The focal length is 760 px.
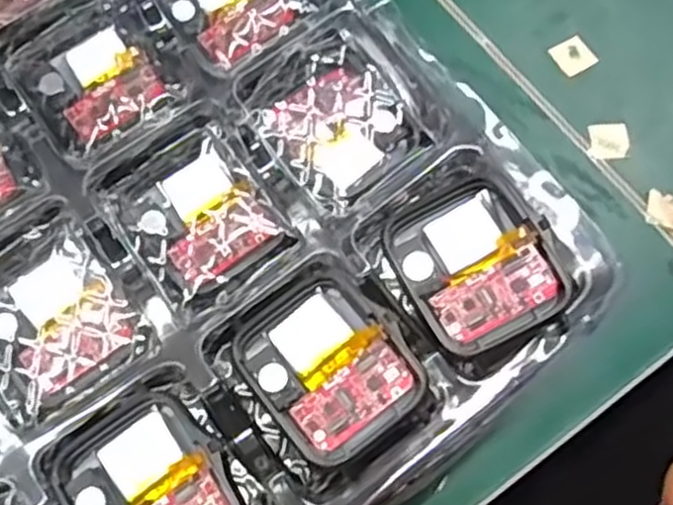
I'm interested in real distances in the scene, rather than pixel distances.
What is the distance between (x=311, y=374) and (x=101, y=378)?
0.184 ft

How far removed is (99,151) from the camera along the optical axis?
21.5 cm

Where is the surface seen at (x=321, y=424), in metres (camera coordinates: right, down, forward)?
(-0.004, 0.042, 0.188)

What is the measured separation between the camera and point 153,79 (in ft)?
0.756

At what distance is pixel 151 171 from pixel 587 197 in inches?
7.01

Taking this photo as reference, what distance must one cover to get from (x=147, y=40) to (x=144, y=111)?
0.087 feet

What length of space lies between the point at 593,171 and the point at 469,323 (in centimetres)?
14.4

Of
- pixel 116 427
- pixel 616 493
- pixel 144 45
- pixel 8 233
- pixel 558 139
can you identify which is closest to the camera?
pixel 116 427

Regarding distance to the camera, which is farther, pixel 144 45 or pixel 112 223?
pixel 144 45

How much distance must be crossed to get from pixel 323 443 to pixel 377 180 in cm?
7.7

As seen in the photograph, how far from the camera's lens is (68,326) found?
19.9cm

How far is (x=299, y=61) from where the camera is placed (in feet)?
0.739

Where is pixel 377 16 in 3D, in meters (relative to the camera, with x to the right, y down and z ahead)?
(0.011, -0.069, 0.225)

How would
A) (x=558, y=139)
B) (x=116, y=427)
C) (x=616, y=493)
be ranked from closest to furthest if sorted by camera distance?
(x=116, y=427) < (x=558, y=139) < (x=616, y=493)

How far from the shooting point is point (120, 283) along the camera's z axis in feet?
0.675

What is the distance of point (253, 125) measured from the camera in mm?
221

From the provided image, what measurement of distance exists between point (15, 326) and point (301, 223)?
0.277 feet

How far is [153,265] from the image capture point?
209mm

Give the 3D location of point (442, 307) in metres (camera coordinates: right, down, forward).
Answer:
(0.027, 0.014, 0.200)

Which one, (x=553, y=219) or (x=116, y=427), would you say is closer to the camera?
(x=116, y=427)

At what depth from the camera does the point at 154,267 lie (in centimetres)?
20.9

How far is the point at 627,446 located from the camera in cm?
52.9
